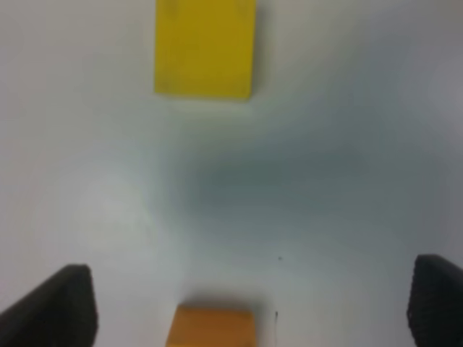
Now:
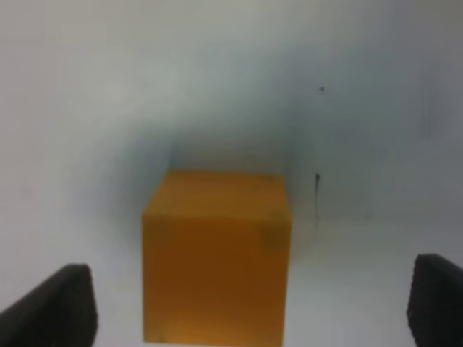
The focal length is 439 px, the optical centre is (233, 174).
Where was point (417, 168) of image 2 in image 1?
[336, 316]
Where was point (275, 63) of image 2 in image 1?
[245, 247]
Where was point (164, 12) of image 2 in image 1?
[177, 214]
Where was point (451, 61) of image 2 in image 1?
[353, 249]
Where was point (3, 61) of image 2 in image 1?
[71, 241]
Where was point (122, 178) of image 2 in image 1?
[141, 319]
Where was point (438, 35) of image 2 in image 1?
[344, 233]
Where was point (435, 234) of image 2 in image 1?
out of view
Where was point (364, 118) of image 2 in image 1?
[301, 283]
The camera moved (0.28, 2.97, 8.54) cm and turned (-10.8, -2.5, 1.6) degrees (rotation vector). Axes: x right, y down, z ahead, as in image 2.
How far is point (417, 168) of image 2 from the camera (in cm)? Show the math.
In image 1: (336, 316)
Lens distortion: small
Without the rotation = (336, 316) rotated by (10.8, 2.5, -1.6) degrees = (355, 227)
Shift in x = 355 − 417 = -62 px
Pixels from centre = 355 − 233 = 122 px
Depth = (focal length × move right − pixels from centre × move ahead) / shift = (439 × 0.28 − 122 × 8.54) / (-62) = (122.92 − 1041.88) / (-62) = -918.96 / (-62) = 14.8 cm
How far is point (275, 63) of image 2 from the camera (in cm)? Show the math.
In image 1: (245, 247)
Lens distortion: small
Without the rotation = (245, 247) rotated by (10.8, 2.5, -1.6) degrees = (265, 163)
Shift in y = 163 − 63 = 100 px
Pixels from centre = 163 − 174 = -11 px
Depth = (focal length × move down − pixels from centre × move ahead) / shift = (439 × 2.97 − (-11) × 8.54) / 100 = (1303.83 − (-93.94)) / 100 = 1397.77 / 100 = 14.0 cm
